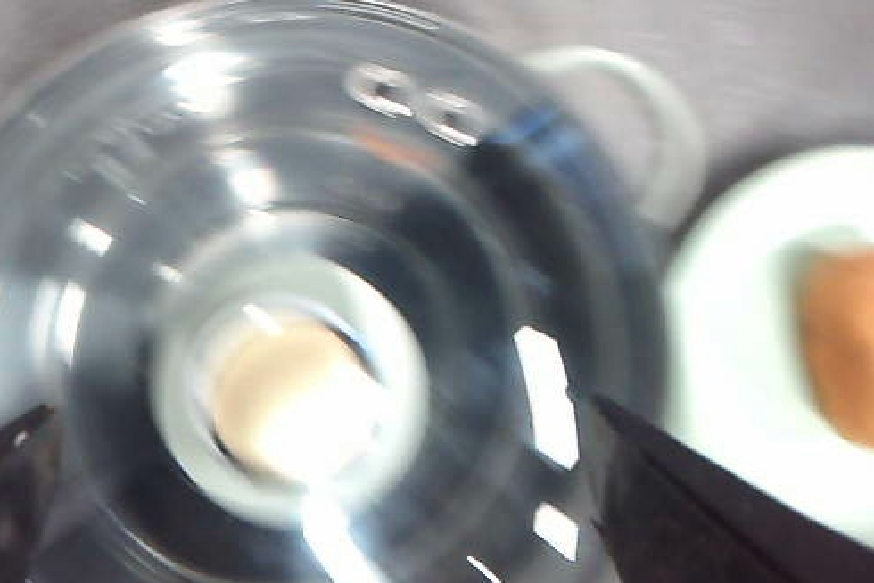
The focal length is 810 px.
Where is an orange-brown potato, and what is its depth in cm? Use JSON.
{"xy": [846, 337], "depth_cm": 36.0}
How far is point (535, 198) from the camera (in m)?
0.281
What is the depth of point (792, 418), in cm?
39.7
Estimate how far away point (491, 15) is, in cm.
41.2
